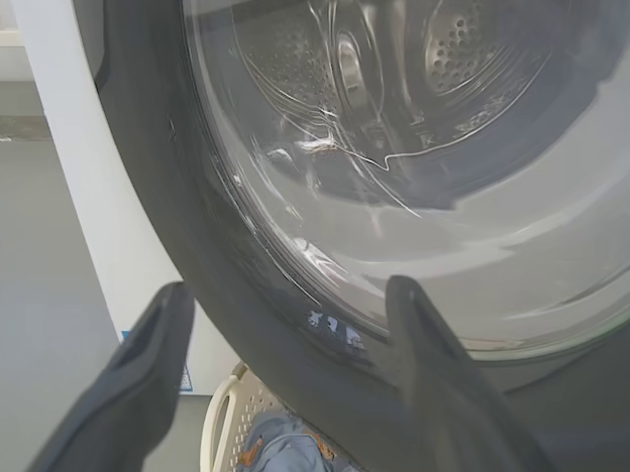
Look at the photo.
Prompt: For this image, determine the depth of the point at column 126, row 296. I need it in cm.
Response: 52.0cm

Prompt: Where along the depth axis is the point at column 43, row 164, counting from the camera? I need it in cm.
Response: 106.1cm

Prompt: Please report the distance between the lens and the point at column 103, row 342. I need it in cm.
Response: 68.9cm

Prompt: Checking: how far is the point at column 14, row 274 from my camera right now? I need it in cm.
Response: 79.6cm

Prompt: In terms of distance to the camera, which is greater: the point at column 138, row 279 or the point at column 16, row 107?
Response: the point at column 16, row 107

